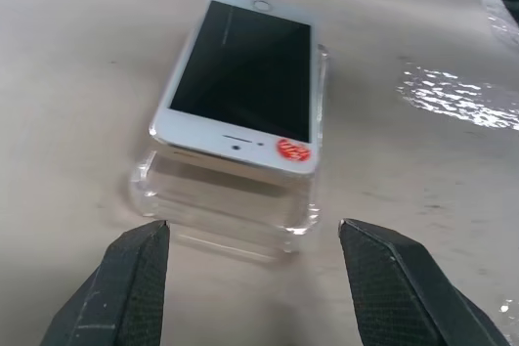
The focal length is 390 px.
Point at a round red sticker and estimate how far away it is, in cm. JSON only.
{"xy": [297, 152], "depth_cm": 12.4}
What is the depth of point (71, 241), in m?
0.104
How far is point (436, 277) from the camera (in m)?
0.070
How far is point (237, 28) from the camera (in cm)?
16.6
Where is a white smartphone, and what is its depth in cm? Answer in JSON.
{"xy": [204, 112], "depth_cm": 12.9}
